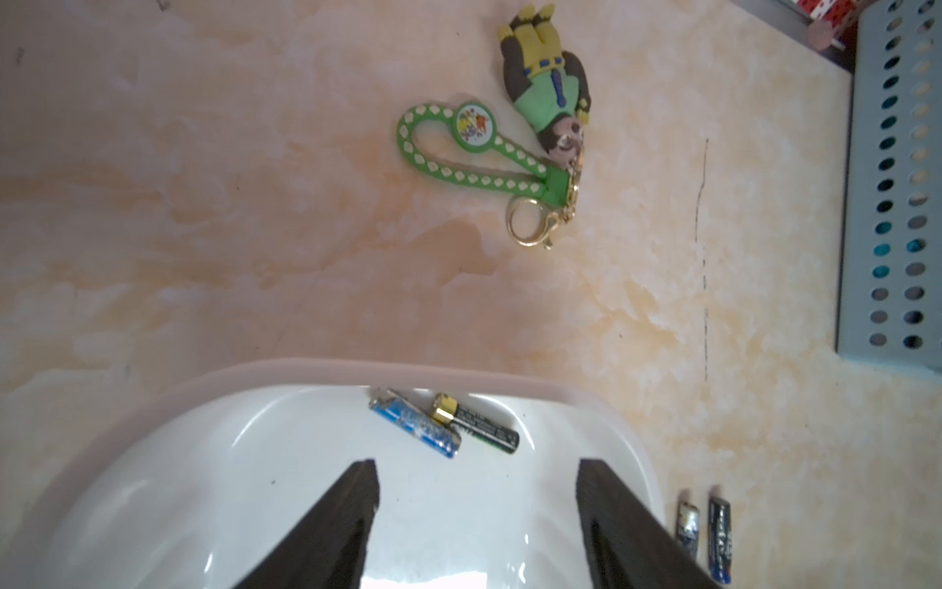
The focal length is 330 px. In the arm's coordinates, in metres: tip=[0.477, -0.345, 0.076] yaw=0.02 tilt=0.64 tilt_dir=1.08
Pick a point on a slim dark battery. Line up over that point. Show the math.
Slim dark battery: pixel (449, 414)
Going straight down, the gripper lands at: (436, 425)
Offset right in the picture ≈ 0.006 m
Offset up in the picture ≈ 0.004 m
Picture right, in the arm's axes = (cos(yaw), sin(yaw)) = (cos(0.02), sin(0.02)) = (1.000, 0.020)
Picture up, in the arm's axes = (-sin(yaw), cos(yaw)) = (-0.020, 1.000)
Move = offset right × picture right + offset up × picture up = 0.006 × (1.000, 0.020) + 0.004 × (-0.020, 1.000) = (0.006, 0.004) m
Target = tip + move = (0.477, -0.345) + (0.006, 0.004) = (0.483, -0.341) m
Length of the move = √(0.006² + 0.004²) = 0.007 m
Lined up before the move (within 0.02 m)? 0.007 < 0.02, so yes
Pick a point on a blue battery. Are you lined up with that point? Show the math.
Blue battery: pixel (387, 403)
Going straight down, the gripper lands at: (436, 425)
Offset right in the picture ≈ -0.021 m
Offset up in the picture ≈ 0.010 m
Picture right, in the arm's axes = (cos(yaw), sin(yaw)) = (cos(0.02), sin(0.02)) = (1.000, 0.020)
Picture up, in the arm's axes = (-sin(yaw), cos(yaw)) = (-0.020, 1.000)
Move = offset right × picture right + offset up × picture up = -0.021 × (1.000, 0.020) + 0.010 × (-0.020, 1.000) = (-0.021, 0.010) m
Target = tip + move = (0.477, -0.345) + (-0.021, 0.010) = (0.456, -0.335) m
Length of the move = √((-0.021)² + 0.010²) = 0.023 m
Lined up (within 0.02 m)? 0.023 ≥ 0.02, so no
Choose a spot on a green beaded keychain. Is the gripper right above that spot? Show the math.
Green beaded keychain: pixel (547, 189)
Going straight down, the gripper lands at: (436, 425)
Offset right in the picture ≈ 0.058 m
Offset up in the picture ≈ 0.105 m
Picture right, in the arm's axes = (cos(yaw), sin(yaw)) = (cos(0.02), sin(0.02)) = (1.000, 0.020)
Picture up, in the arm's axes = (-sin(yaw), cos(yaw)) = (-0.020, 1.000)
Move = offset right × picture right + offset up × picture up = 0.058 × (1.000, 0.020) + 0.105 × (-0.020, 1.000) = (0.056, 0.106) m
Target = tip + move = (0.477, -0.345) + (0.056, 0.106) = (0.533, -0.239) m
Length of the move = √(0.056² + 0.106²) = 0.120 m
Lined up (within 0.02 m)? 0.120 ≥ 0.02, so no
